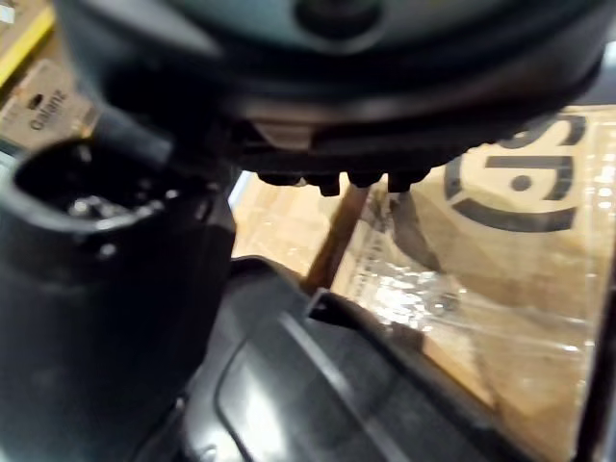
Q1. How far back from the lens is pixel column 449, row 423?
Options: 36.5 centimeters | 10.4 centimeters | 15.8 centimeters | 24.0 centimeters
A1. 10.4 centimeters

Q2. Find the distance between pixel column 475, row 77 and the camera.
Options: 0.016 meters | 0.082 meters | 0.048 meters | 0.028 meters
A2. 0.048 meters

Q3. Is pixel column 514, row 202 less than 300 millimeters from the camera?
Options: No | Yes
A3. Yes

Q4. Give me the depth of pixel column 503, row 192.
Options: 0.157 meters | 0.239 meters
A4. 0.157 meters

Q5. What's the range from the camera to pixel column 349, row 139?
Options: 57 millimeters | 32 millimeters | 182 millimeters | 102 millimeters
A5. 57 millimeters

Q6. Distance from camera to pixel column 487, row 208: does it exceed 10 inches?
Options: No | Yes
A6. No

